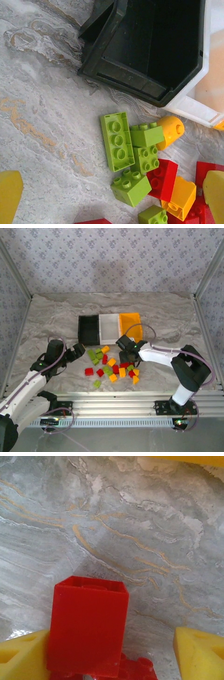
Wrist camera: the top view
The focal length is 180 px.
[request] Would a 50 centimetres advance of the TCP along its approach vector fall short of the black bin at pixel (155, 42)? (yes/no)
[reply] No
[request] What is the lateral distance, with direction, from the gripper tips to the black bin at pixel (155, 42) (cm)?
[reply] That's 6.2 centimetres right.
